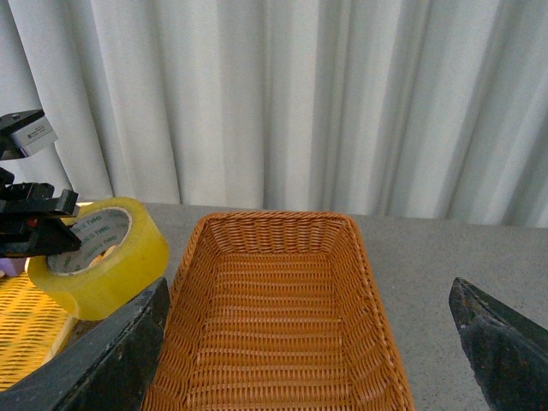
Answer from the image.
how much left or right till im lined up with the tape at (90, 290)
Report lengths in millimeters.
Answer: left: 161
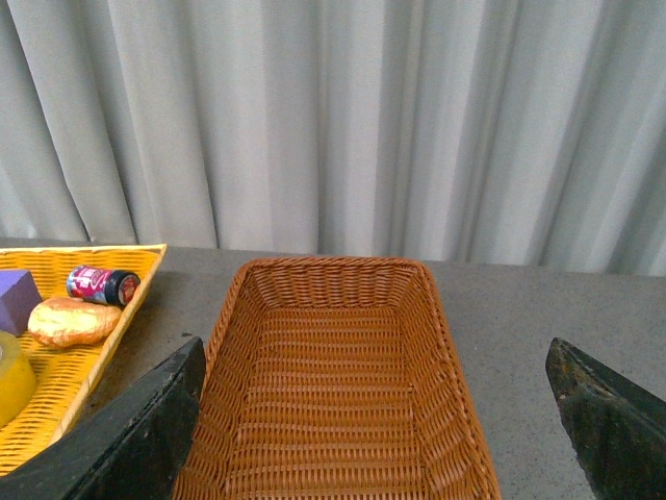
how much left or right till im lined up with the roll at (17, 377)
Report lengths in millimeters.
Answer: left: 318
